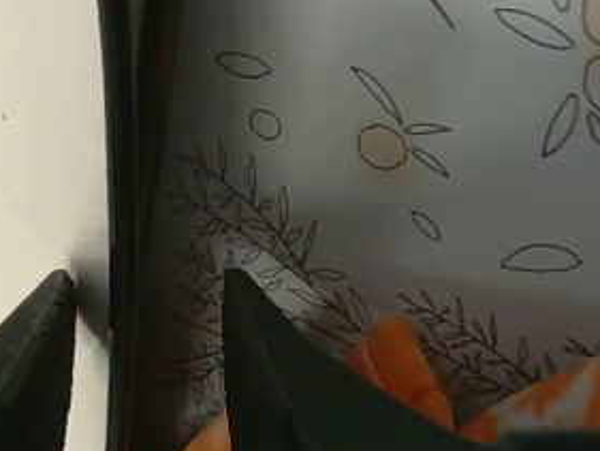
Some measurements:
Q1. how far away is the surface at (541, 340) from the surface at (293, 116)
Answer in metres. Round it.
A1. Straight line: 0.05 metres.

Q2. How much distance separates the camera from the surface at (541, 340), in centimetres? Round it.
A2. 14 centimetres from the camera.

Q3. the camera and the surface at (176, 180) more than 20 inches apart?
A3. No.

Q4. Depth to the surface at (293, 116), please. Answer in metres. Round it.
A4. Somewhere near 0.15 metres.

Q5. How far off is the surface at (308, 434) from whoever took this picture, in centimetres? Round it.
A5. Roughly 8 centimetres from the viewpoint.

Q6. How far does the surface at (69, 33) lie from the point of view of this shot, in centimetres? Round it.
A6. 13 centimetres or so.

